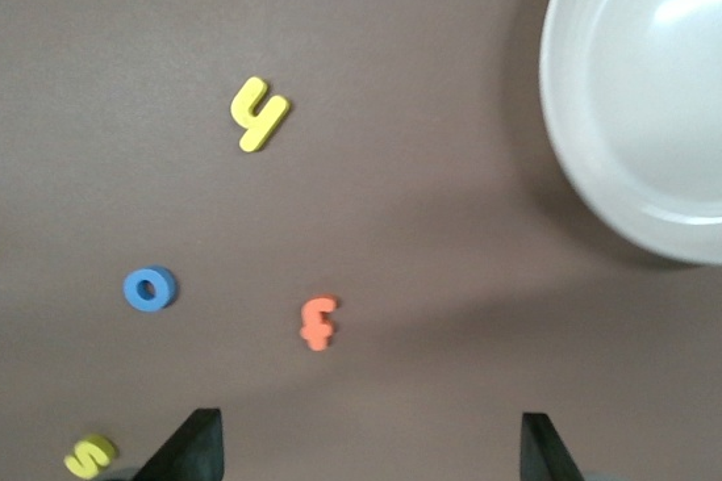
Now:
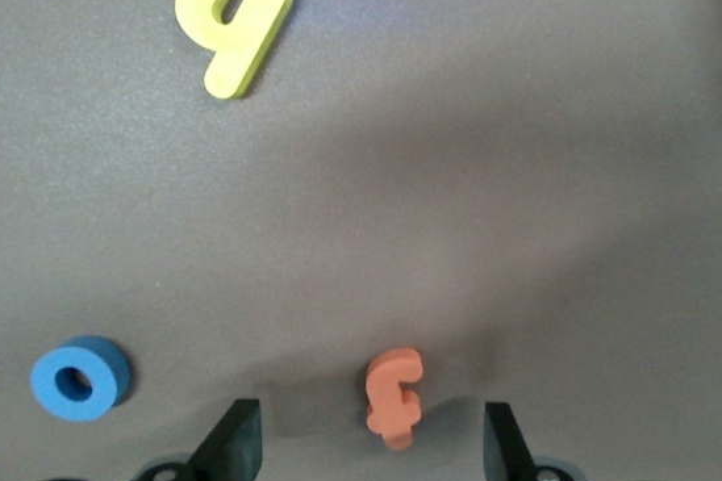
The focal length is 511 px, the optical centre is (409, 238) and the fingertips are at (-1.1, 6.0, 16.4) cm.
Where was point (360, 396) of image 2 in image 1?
[299, 317]
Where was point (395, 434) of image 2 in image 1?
[315, 340]
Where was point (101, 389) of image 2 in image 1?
[160, 295]
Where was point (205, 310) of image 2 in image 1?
[222, 259]
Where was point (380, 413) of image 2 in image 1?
[308, 327]
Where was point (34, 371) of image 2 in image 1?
[126, 280]
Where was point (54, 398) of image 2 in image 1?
[134, 296]
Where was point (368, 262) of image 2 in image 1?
[312, 243]
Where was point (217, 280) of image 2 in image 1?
[231, 244]
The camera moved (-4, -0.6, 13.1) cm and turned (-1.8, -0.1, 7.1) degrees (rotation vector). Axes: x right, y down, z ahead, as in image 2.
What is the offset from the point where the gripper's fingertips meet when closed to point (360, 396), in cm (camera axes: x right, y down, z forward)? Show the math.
Same point in image 1: (299, 317)
Lens distortion: small
With the camera's turn undone = (299, 317) rotated by (1.8, 0.1, -7.1) degrees = (310, 313)
Disparity in y = 313 - 396 = -83 px
Pixels from centre = 313 - 238 = 75 px
Depth = (focal length * move down - pixels from centre * move ahead) / disparity = (511 * (-0.6) - 75 * 13.1) / (-83) = (-306.6 - 982.5) / (-83) = -1289.1 / (-83) = 15.5 cm
Right of the camera = (x - centre x) * depth / focal length = (360 - 409) * 15.5 / 511 = -1.5 cm
Down from the camera = (y - centre y) * depth / focal length = (396 - 238) * 15.5 / 511 = 4.8 cm
Offset = (right, down, depth) - fingertips = (-1.5, 4.8, 15.5) - (-1.1, 6.0, 16.4) = (-0.4, -1.2, -0.9) cm
Is that point where the fingertips would close? maybe
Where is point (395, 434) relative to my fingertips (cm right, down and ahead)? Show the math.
Same point in image 1: (315, 340)
Lens distortion: small
With the camera's turn undone = (315, 340) rotated by (1.8, 0.1, -7.1) degrees = (329, 334)
Disparity in y = 334 - 434 = -100 px
Pixels from centre = 334 - 238 = 96 px
Depth = (focal length * move down - pixels from centre * move ahead) / disparity = (511 * (-0.6) - 96 * 13.1) / (-100) = (-306.6 - 1257.6) / (-100) = -1564.2 / (-100) = 15.6 cm
Right of the camera = (x - centre x) * depth / focal length = (395 - 409) * 15.6 / 511 = -0.4 cm
Down from the camera = (y - centre y) * depth / focal length = (434 - 238) * 15.6 / 511 = 6.0 cm
Offset = (right, down, depth) - fingertips = (-0.4, 6.0, 15.6) - (-1.1, 6.0, 16.4) = (0.7, 0.0, -0.8) cm
Is that point where the fingertips would close? yes
